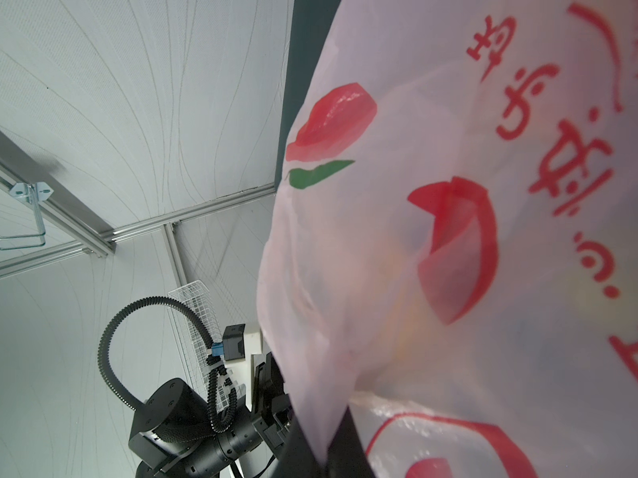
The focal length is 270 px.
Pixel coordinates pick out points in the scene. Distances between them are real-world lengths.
The distance separating the spot at (199, 26) and the spot at (286, 70) is roughly twenty-one centimetres.
Checking the spot at (65, 192) against the spot at (156, 249), the farther from the camera turns out to be the spot at (156, 249).
The z-distance from the camera to the spot at (286, 70) is sixty-three centimetres.
